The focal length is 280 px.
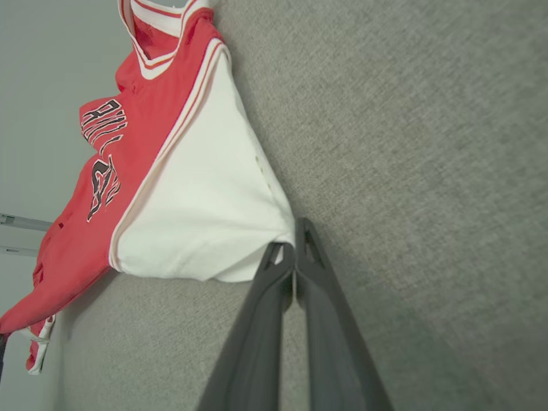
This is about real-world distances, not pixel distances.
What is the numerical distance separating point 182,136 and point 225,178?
0.05 meters

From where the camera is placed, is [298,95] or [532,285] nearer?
[532,285]

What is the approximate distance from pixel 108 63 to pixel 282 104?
66.6 centimetres

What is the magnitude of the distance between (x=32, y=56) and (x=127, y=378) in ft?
2.25

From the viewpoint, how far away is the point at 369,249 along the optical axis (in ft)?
0.32

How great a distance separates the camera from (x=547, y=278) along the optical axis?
6.4 cm

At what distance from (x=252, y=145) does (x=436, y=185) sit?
80 mm

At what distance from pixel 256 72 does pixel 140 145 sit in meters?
0.11

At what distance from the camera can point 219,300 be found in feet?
0.47

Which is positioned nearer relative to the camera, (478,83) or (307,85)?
(478,83)

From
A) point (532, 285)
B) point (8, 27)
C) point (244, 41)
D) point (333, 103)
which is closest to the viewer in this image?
point (532, 285)

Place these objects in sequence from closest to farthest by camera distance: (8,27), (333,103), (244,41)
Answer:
(333,103)
(244,41)
(8,27)

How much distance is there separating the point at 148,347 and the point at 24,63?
27.70 inches

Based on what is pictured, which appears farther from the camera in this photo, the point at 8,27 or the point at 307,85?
the point at 8,27

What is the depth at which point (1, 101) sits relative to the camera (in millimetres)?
633

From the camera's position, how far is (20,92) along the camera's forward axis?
62.8cm

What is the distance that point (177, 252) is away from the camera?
0.478 ft

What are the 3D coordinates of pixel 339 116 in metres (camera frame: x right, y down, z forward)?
(0.027, -0.036, 0.113)

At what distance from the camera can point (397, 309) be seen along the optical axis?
8.8 centimetres

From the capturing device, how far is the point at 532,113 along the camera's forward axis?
0.227 feet

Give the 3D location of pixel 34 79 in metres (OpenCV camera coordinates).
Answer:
(-0.526, -0.277, 0.614)

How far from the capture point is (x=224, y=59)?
0.15m

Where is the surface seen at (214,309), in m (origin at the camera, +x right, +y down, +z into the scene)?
(-0.030, 0.053, 0.145)
